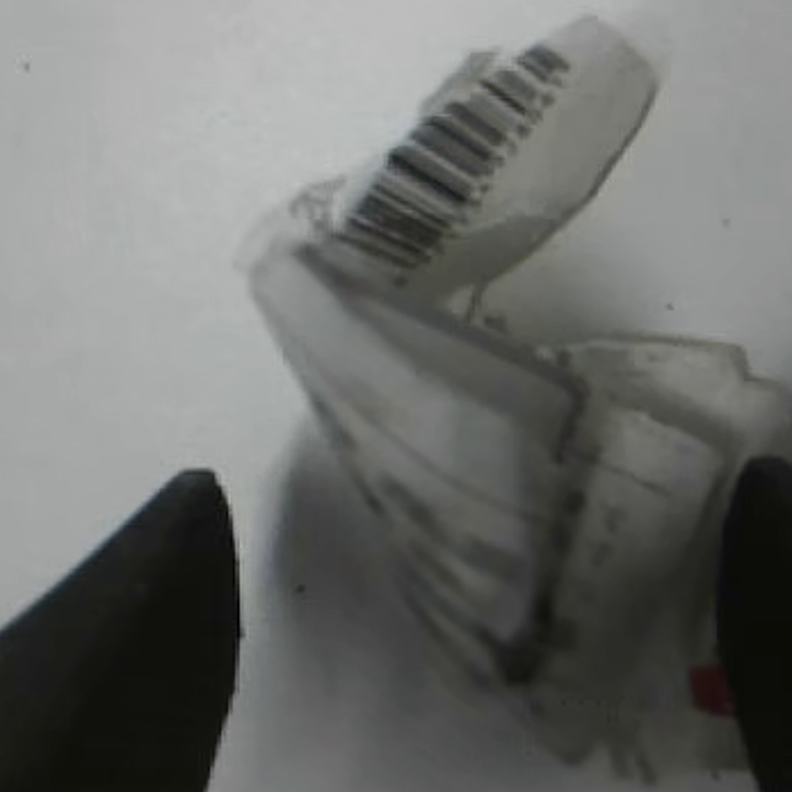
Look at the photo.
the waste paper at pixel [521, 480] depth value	3.8 inches
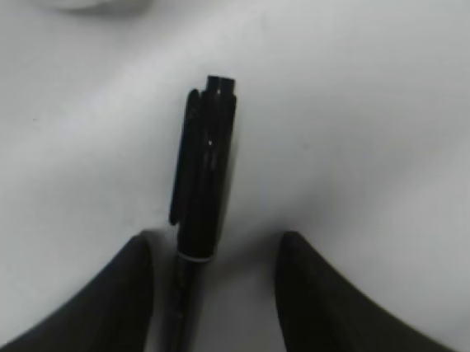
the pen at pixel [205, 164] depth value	3.9 inches
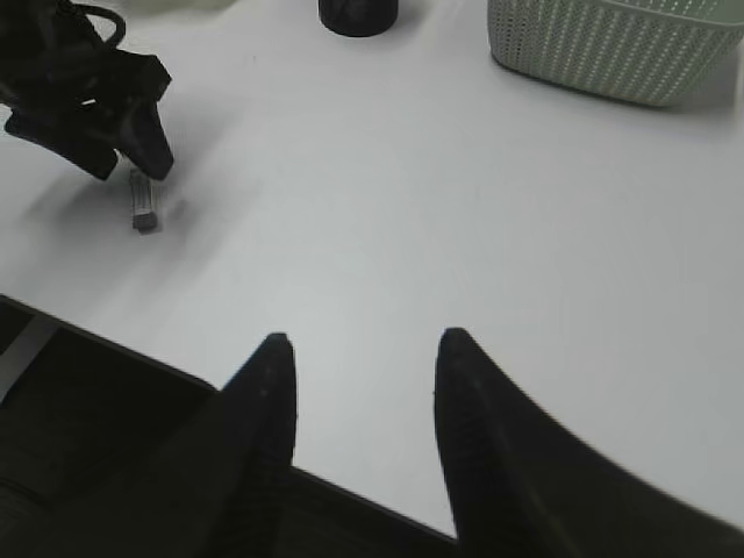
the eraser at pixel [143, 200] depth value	15.4 inches
